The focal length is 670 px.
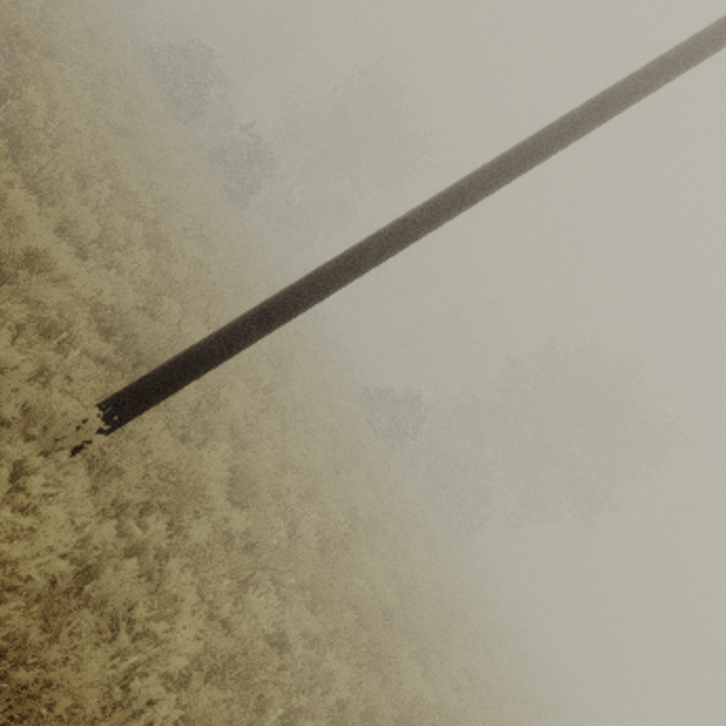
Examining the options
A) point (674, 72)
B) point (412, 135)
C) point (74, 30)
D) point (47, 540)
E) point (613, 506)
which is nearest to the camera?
point (47, 540)

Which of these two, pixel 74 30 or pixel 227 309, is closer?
pixel 227 309

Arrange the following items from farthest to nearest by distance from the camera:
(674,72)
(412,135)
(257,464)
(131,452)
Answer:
(412,135)
(257,464)
(131,452)
(674,72)

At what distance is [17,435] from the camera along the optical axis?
517 centimetres

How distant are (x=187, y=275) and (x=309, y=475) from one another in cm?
451

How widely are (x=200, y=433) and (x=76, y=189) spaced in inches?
177

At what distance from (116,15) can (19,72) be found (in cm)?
2653

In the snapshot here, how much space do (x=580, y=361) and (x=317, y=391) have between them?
1083 inches

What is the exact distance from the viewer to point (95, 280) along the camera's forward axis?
8.03 m

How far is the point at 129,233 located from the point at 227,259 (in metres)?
8.65

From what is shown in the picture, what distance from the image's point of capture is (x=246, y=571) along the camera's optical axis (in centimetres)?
792

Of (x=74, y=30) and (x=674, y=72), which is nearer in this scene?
(x=674, y=72)

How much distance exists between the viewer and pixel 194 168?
79.4ft

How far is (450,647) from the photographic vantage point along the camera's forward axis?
16.5m

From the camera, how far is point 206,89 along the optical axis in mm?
32229

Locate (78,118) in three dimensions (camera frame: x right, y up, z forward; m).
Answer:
(-5.33, 4.60, 12.11)

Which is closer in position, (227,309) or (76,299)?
(76,299)

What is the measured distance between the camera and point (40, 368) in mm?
6337

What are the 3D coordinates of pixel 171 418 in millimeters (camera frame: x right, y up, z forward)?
(-2401, -652, 8447)

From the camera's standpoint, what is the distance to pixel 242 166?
1175 inches
